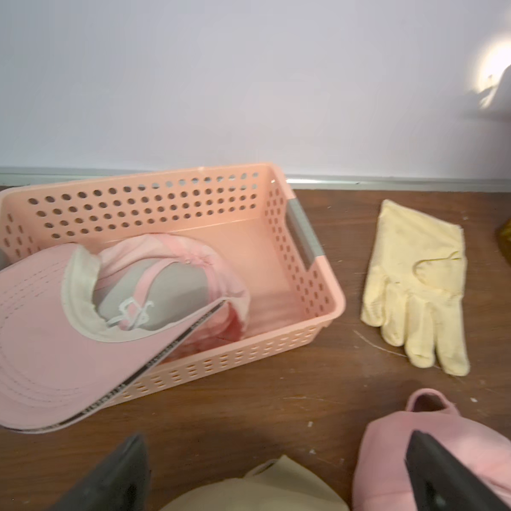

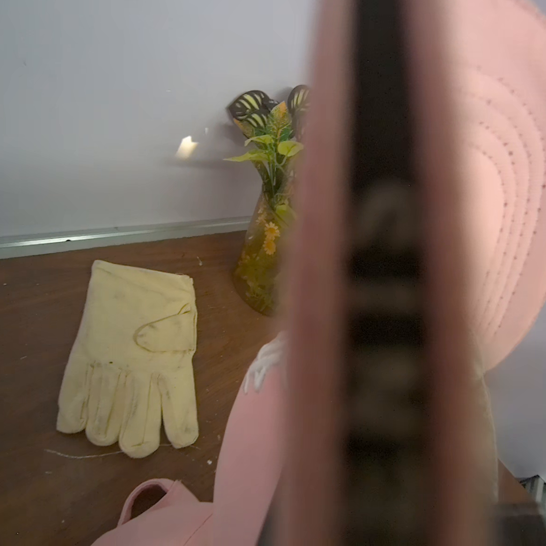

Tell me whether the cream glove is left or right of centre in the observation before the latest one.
right
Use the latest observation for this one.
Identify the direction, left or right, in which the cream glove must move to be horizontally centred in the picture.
right
